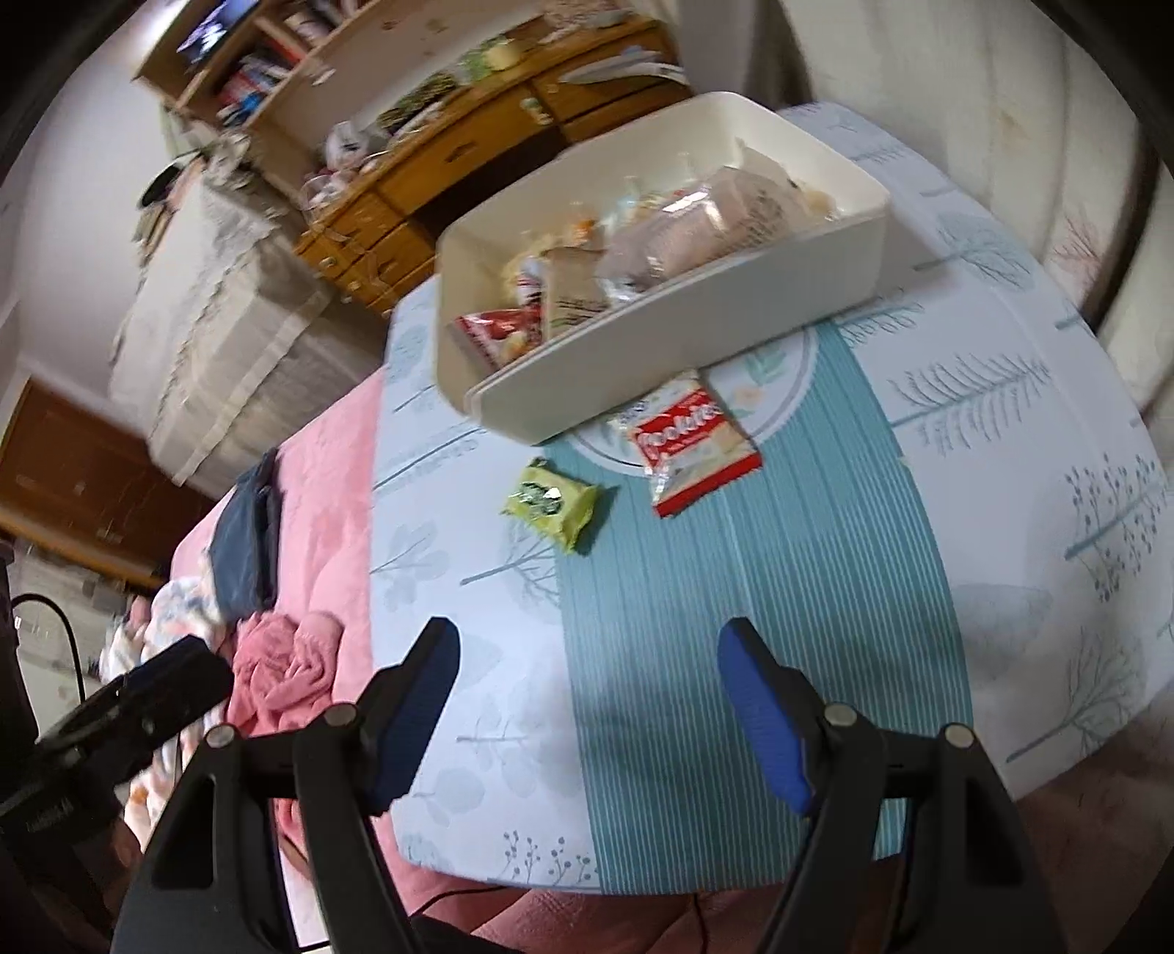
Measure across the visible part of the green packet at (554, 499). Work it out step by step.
Real size: about 4.1 cm
Endpoints: (537, 530), (567, 477)
Apparent size = sqrt((567 - 537)^2 + (530 - 477)^2) = 61 px
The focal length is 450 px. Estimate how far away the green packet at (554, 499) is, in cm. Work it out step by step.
Depth = focal length * real size / apparent size = 450 * 4.1 / 61 = 30.2 cm
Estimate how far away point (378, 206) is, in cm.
93.5
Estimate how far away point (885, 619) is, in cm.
19.5
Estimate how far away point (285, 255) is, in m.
1.04
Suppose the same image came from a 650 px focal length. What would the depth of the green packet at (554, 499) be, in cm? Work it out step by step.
Depth = focal length * real size / apparent size = 650 * 4.1 / 61 = 43.7 cm
